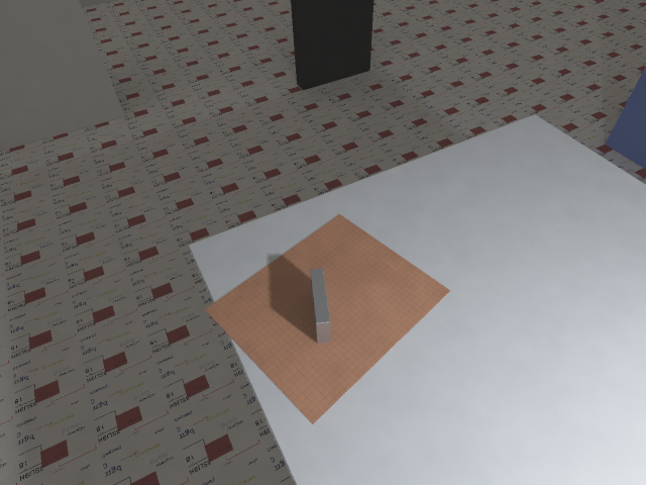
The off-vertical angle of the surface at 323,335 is 0°.
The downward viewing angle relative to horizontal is 48°.
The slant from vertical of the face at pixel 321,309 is 90°.
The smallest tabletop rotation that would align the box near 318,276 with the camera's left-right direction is 84°.
